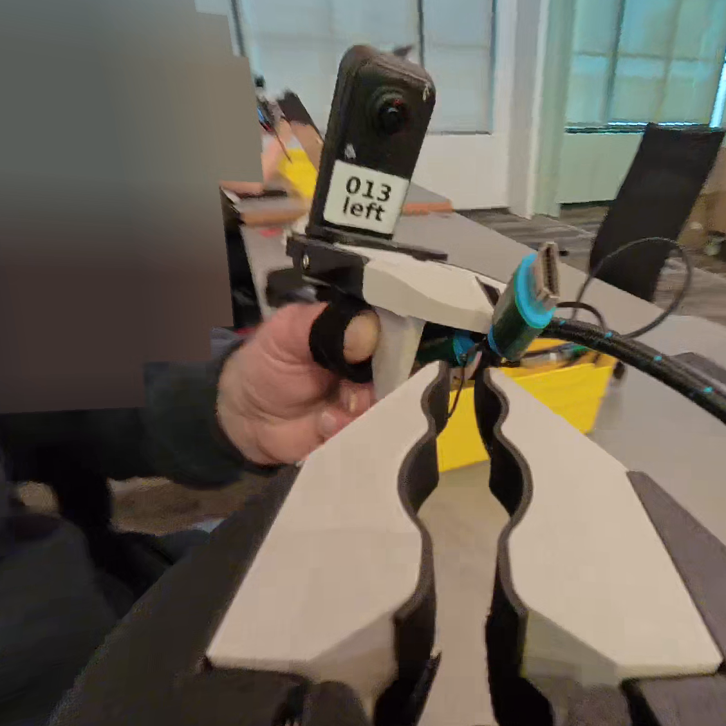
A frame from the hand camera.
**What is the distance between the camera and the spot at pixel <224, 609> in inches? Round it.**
3

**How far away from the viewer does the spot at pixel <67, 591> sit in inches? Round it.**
11

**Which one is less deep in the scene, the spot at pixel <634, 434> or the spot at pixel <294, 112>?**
spot at pixel <634, 434>

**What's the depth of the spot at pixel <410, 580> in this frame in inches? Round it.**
3

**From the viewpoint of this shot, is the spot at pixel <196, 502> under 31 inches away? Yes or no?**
No.

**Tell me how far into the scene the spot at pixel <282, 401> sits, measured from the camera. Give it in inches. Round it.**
11

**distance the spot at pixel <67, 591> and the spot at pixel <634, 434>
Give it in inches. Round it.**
22

